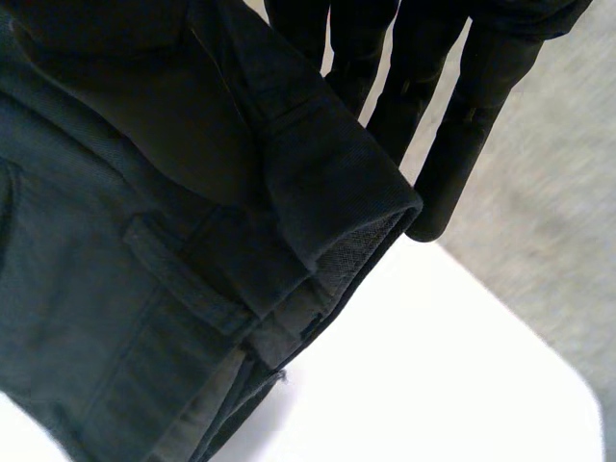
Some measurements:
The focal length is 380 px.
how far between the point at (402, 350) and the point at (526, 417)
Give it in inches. I get 8.1 inches.
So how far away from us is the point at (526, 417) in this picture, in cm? The camera is 50.3 centimeters from the point at (526, 417).
